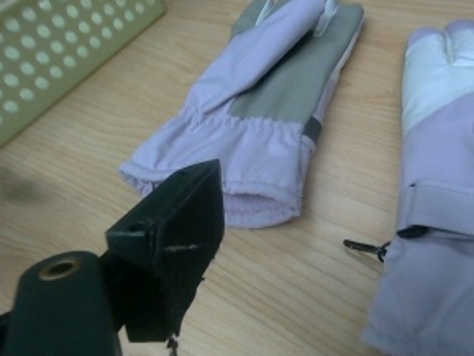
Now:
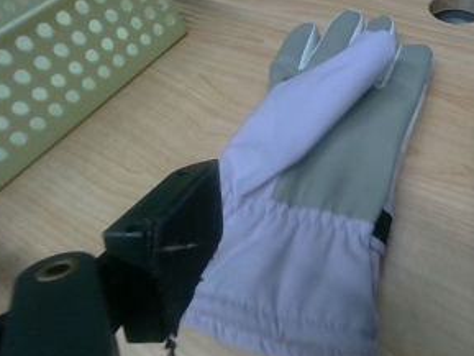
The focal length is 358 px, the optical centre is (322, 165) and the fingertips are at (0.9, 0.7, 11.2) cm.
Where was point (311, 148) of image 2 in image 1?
[259, 78]
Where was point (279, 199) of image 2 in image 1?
[233, 113]
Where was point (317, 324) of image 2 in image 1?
[254, 182]
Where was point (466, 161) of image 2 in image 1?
[387, 88]
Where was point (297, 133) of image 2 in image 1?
[248, 67]
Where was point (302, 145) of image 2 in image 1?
[251, 75]
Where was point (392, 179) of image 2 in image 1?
[321, 96]
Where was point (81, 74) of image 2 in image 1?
[75, 43]
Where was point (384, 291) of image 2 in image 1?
[314, 177]
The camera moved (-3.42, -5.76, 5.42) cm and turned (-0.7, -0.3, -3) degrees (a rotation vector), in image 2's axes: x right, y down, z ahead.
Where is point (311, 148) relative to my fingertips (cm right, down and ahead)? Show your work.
In image 1: (259, 78)
Lens distortion: small
Corrected for the turn = (259, 78) rotated by (0.7, 0.3, 3) degrees = (265, 70)
Parallax in y = 70 - 148 = -78 px
Pixels from centre = 70 - 165 = -95 px
Depth = (focal length * move down - pixels from centre * move ahead) / parallax = (358 * (-5.76) - (-95) * 5.42) / (-78) = (-2062.08 - (-514.9)) / (-78) = -1547.18 / (-78) = 19.8 cm
Right of the camera = (x - centre x) * depth / focal length = (311 - 322) * 19.8 / 358 = -0.6 cm
Down from the camera = (y - centre y) * depth / focal length = (148 - 165) * 19.8 / 358 = -0.9 cm
From the fingertips = (right, down, depth) - fingertips = (-0.6, -0.9, 19.8) - (0.9, 0.7, 11.2) = (-1.5, -1.6, 8.6) cm
Would closing now pinch that exact spot? no
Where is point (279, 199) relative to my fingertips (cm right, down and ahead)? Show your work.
In image 1: (233, 113)
Lens distortion: small
Corrected for the turn = (233, 113) rotated by (0.7, 0.3, 3) degrees = (238, 104)
Parallax in y = 104 - 199 = -95 px
Pixels from centre = 104 - 165 = -61 px
Depth = (focal length * move down - pixels from centre * move ahead) / parallax = (358 * (-5.76) - (-61) * 5.42) / (-95) = (-2062.08 - (-330.62)) / (-95) = -1731.46 / (-95) = 18.2 cm
Right of the camera = (x - centre x) * depth / focal length = (279 - 322) * 18.2 / 358 = -2.2 cm
Down from the camera = (y - centre y) * depth / focal length = (199 - 165) * 18.2 / 358 = 1.7 cm
From the fingertips = (right, down, depth) - fingertips = (-2.2, 1.7, 18.2) - (0.9, 0.7, 11.2) = (-3.1, 1.0, 7.0) cm
Would closing now pinch that exact spot? no
